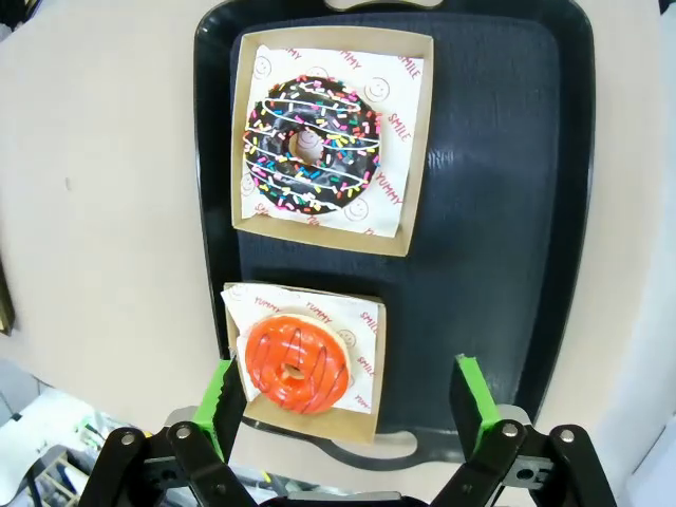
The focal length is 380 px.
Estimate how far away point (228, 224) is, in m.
0.308
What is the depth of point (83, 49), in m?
0.292
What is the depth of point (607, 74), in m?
0.204
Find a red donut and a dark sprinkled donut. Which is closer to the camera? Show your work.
Red donut: at (297, 359), depth ≈ 29.7 cm
Dark sprinkled donut: at (320, 106), depth ≈ 22.8 cm
Comparison: 22.8 < 29.7
Closer to the camera: dark sprinkled donut
